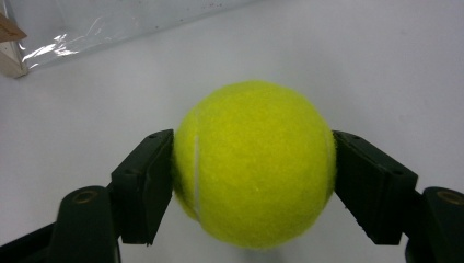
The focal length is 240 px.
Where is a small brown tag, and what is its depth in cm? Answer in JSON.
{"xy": [12, 34], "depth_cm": 12.8}
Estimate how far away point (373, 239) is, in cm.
7.2
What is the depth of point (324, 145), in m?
0.079
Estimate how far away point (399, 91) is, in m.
0.160
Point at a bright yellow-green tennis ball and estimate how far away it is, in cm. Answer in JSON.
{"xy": [253, 172], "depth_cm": 7.0}
